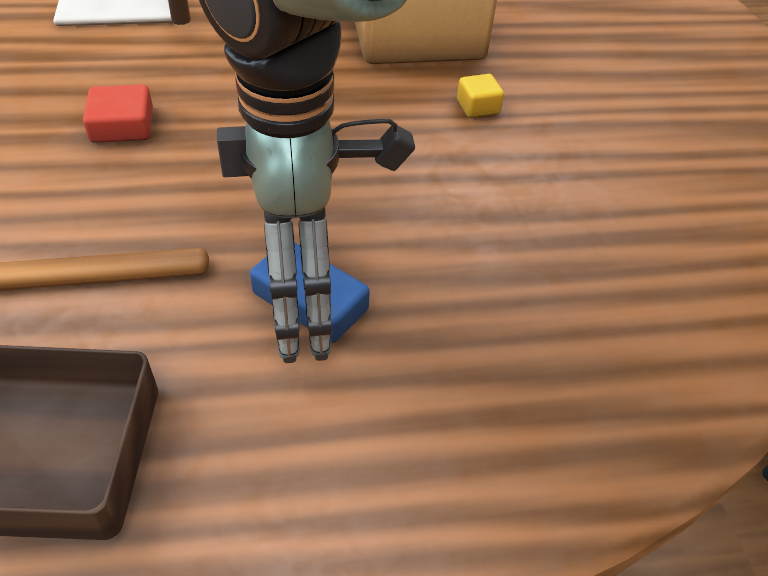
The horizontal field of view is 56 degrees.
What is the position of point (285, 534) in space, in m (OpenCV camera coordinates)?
(-0.065, 0.162, 0.470)

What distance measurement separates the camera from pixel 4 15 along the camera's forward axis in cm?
86.9

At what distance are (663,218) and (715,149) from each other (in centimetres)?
13.9

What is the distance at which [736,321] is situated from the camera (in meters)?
0.608

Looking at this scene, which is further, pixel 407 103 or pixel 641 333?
pixel 407 103

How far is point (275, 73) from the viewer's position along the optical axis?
0.397m

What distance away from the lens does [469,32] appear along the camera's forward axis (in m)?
0.822

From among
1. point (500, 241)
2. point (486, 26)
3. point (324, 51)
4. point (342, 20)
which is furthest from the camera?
point (486, 26)

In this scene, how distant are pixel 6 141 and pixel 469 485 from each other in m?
0.565

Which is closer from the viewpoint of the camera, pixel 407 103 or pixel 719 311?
pixel 719 311

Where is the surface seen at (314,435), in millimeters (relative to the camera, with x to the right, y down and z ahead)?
(-50, 107, 518)

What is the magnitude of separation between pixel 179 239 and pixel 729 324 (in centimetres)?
48.2

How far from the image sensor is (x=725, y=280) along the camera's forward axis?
63.9 centimetres

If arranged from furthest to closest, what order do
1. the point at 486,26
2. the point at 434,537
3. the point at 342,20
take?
the point at 486,26
the point at 434,537
the point at 342,20

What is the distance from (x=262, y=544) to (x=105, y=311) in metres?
0.240

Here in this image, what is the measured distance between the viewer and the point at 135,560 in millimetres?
454

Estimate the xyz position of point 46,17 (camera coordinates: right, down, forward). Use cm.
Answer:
(-41.1, -32.9, 87.0)

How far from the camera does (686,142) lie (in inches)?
30.27

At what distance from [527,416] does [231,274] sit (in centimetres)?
27.4

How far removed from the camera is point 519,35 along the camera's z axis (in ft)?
2.942

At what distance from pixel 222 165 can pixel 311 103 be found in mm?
85

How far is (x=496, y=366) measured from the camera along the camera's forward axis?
1.856 ft

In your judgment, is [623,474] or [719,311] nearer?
[623,474]
